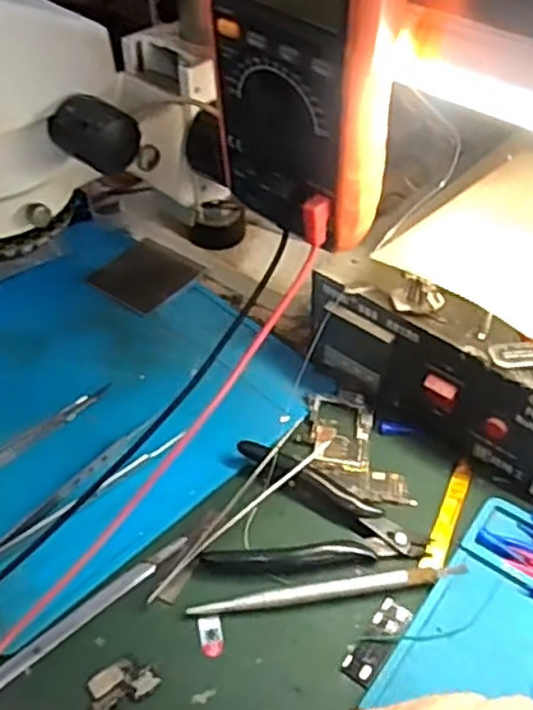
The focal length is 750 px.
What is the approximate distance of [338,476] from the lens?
43.7cm

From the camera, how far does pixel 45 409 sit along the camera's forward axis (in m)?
0.475

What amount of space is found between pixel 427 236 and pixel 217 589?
22.9 centimetres

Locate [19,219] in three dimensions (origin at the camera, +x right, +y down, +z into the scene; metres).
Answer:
(-0.125, -0.069, 0.381)

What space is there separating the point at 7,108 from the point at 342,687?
0.310 metres

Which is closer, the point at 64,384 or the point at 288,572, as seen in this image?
the point at 288,572

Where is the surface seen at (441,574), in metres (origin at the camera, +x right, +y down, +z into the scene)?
(0.093, 0.115, 0.395)

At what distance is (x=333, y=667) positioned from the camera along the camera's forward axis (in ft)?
1.204

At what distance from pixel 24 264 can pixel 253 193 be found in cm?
24.3

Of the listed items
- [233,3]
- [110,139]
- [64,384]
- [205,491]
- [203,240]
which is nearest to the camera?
[233,3]

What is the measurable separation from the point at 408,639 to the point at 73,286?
33.6cm

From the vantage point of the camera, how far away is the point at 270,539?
41.4 centimetres

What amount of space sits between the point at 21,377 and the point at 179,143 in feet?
0.599

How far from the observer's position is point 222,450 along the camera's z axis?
0.451 metres

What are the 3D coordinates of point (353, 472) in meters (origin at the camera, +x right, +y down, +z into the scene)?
(0.052, 0.069, 0.441)

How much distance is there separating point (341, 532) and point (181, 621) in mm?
96

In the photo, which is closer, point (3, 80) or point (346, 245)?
point (3, 80)

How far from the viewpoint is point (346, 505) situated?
1.388 feet

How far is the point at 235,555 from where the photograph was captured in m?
0.406

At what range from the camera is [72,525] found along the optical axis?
1.347 ft

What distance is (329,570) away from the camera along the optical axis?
399 mm

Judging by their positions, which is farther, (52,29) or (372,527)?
(372,527)

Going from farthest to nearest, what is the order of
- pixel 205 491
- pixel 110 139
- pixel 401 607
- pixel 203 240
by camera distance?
pixel 203 240 → pixel 205 491 → pixel 401 607 → pixel 110 139
